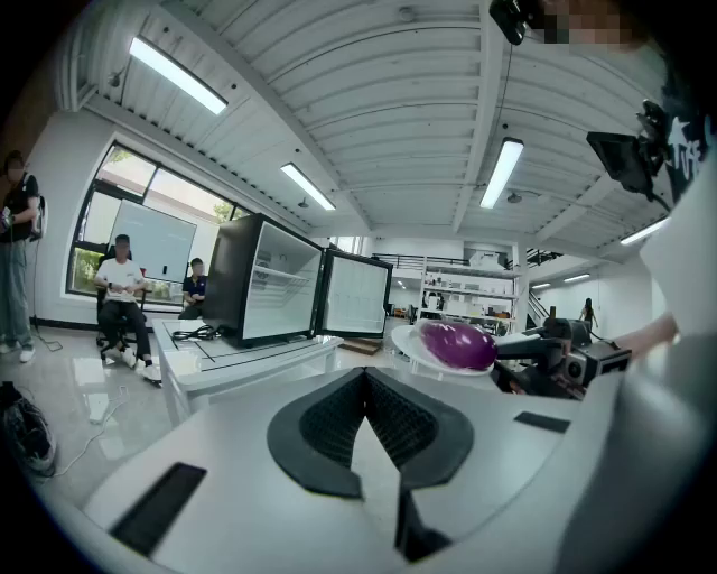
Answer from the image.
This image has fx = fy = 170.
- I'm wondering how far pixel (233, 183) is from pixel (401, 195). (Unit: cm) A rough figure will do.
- 314 cm
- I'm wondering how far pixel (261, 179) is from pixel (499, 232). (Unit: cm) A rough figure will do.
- 494 cm
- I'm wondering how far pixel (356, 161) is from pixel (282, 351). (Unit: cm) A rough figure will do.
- 254 cm
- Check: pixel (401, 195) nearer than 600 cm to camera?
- yes
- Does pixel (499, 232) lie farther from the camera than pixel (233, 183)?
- yes
